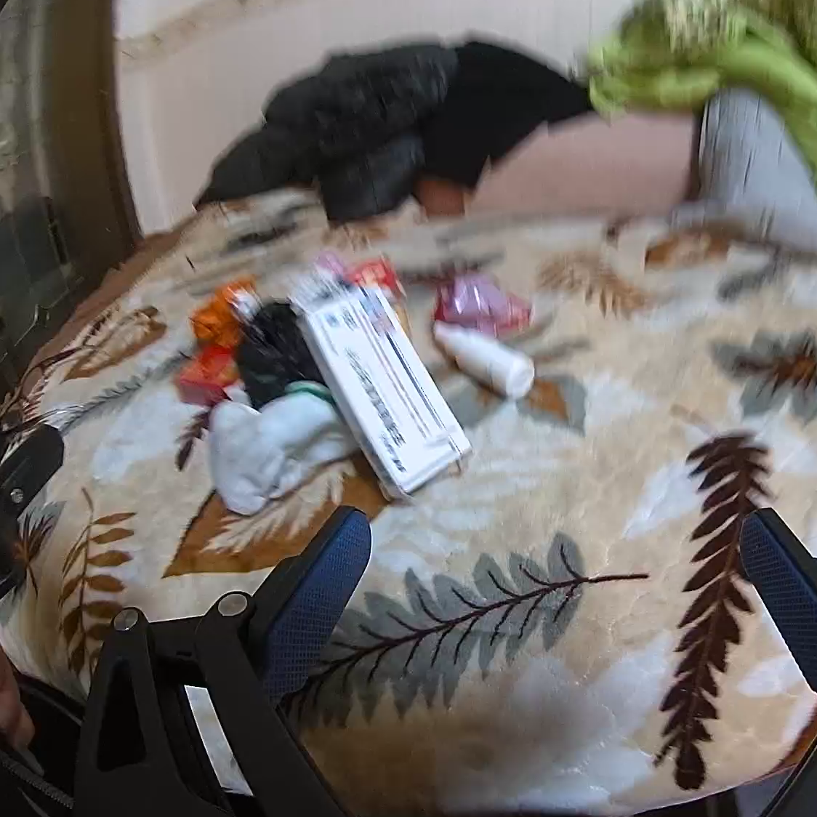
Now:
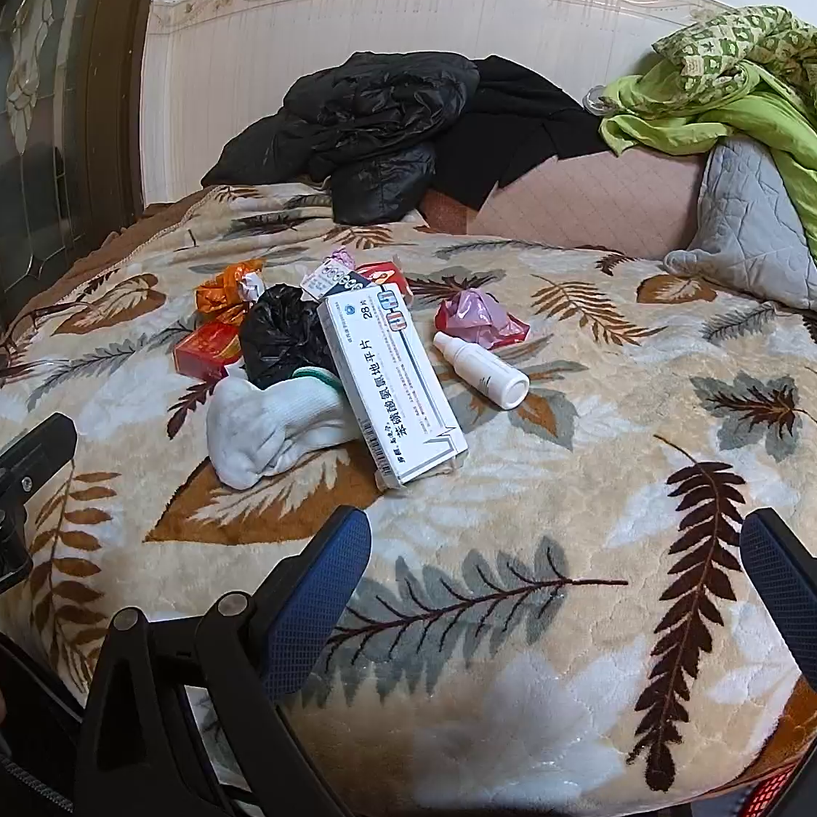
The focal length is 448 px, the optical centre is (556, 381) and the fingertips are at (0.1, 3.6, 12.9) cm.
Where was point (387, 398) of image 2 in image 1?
[380, 406]
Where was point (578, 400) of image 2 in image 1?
[588, 379]
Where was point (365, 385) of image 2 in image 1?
[356, 396]
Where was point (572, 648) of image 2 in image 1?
[591, 650]
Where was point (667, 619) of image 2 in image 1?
[692, 612]
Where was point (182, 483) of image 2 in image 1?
[194, 515]
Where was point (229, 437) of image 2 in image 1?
[230, 463]
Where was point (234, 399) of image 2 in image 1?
[230, 425]
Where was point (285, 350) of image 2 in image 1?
[280, 367]
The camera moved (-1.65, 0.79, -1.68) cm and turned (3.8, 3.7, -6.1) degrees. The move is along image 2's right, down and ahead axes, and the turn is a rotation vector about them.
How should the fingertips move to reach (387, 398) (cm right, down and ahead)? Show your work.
Same point in image 1: (380, 406)
Lens distortion: small
Corrected for the turn = (380, 406) rotated by (-3.8, -3.7, 6.1) degrees = (341, 416)
Disparity in x = 341 - 387 = -46 px
Pixels from centre = 341 - 556 = -215 px
Depth = (focal length * move right - pixels from centre * move ahead) / disparity = (448 * (-1.65) - (-215) * (-1.68)) / (-46) = (-739.2 - 361.2) / (-46) = -1100.4 / (-46) = 23.9 cm
Right of the camera ~ -9.5 cm
Down from the camera ~ 1.0 cm
From the fingertips = (right, down, depth) - fingertips = (-9.5, 1.0, 23.9) - (0.1, 3.6, 12.9) = (-9.6, -2.6, 11.0) cm
Between the fingers? no
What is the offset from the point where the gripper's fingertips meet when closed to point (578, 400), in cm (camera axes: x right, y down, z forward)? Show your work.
Same point in image 1: (588, 379)
Lens distortion: small
Corrected for the turn = (588, 379) rotated by (-3.8, -3.7, 6.1) degrees = (558, 411)
Disparity in x = 558 - 578 = -20 px
Pixels from centre = 558 - 556 = 2 px
Depth = (focal length * move right - pixels from centre * move ahead) / disparity = (448 * (-1.65) - 2 * (-1.68)) / (-20) = (-739.2 - (-3.36)) / (-20) = -735.84 / (-20) = 36.8 cm
Right of the camera = (x - centre x) * depth / focal length = (578 - 556) * 36.8 / 448 = 1.8 cm
Down from the camera = (y - centre y) * depth / focal length = (400 - 381) * 36.8 / 448 = 1.6 cm
From the fingertips = (right, down, depth) - fingertips = (1.8, 1.6, 36.8) - (0.1, 3.6, 12.9) = (1.7, -2.0, 23.9) cm
Between the fingers? no
